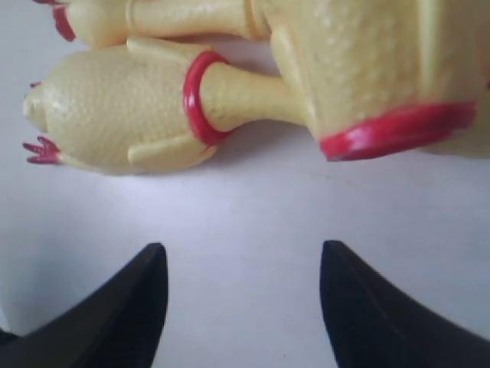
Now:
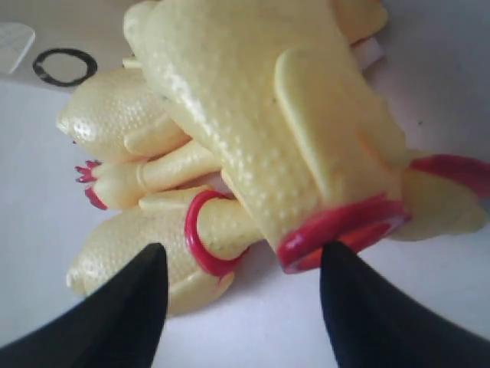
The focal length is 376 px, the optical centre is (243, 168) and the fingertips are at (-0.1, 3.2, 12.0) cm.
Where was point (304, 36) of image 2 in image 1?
out of view
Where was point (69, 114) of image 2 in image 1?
out of view
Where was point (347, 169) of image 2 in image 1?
[458, 65]
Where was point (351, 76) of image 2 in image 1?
out of view
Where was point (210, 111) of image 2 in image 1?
out of view
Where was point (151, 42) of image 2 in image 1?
out of view
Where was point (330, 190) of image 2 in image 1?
[433, 82]
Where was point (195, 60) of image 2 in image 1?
out of view
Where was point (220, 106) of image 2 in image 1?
out of view
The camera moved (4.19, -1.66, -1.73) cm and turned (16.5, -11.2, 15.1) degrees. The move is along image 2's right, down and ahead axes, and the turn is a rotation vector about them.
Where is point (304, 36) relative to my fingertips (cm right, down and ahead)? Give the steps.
Same point in image 1: out of view, so can't triangulate
Depth ≈ 12.9 cm
Right of the camera = (x - centre x) × depth / focal length = (304 - 243) × 12.9 / 376 = 2.1 cm
Down from the camera = (y - centre y) × depth / focal length = (36 - 168) × 12.9 / 376 = -4.5 cm
Offset = (right, down, depth) - fingertips = (2.1, -4.5, 12.9) - (-0.1, 3.2, 12.0) = (2.2, -7.7, 0.9) cm
If I closed now, would that point be between the fingertips? no
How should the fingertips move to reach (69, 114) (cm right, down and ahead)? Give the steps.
Same point in image 1: out of view, so can't triangulate
Depth ≈ 31.1 cm
Right of the camera = (x - centre x) × depth / focal length = (69 - 243) × 31.1 / 376 = -14.4 cm
Down from the camera = (y - centre y) × depth / focal length = (114 - 168) × 31.1 / 376 = -4.5 cm
Offset = (right, down, depth) - fingertips = (-14.4, -4.5, 31.1) - (-0.1, 3.2, 12.0) = (-14.3, -7.7, 19.1) cm
If I closed now, would that point be between the fingertips? no
